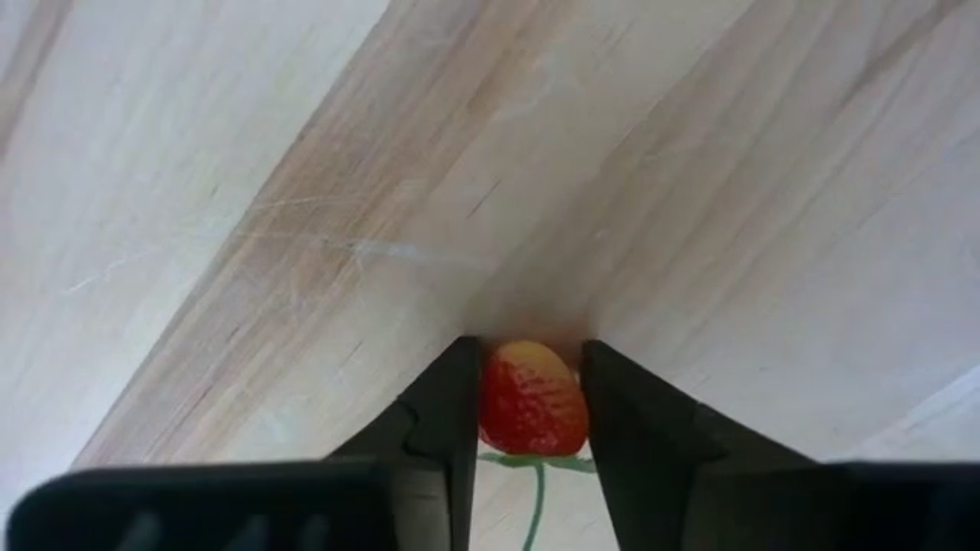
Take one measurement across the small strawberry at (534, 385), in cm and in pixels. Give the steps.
True size ≈ 2.1 cm
Opposite edges: (534, 342), (534, 455)
Apparent size = 455 − 342 = 113 px
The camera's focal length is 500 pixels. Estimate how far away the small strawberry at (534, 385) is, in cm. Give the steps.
Depth = focal length × true size / apparent size = 500 × 2.1 / 113 = 9.3 cm
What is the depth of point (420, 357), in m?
0.106
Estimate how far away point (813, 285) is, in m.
0.097
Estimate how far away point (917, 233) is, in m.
0.093
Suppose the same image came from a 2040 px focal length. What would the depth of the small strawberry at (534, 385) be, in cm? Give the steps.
Depth = focal length × true size / apparent size = 2040 × 2.1 / 113 = 37.9 cm
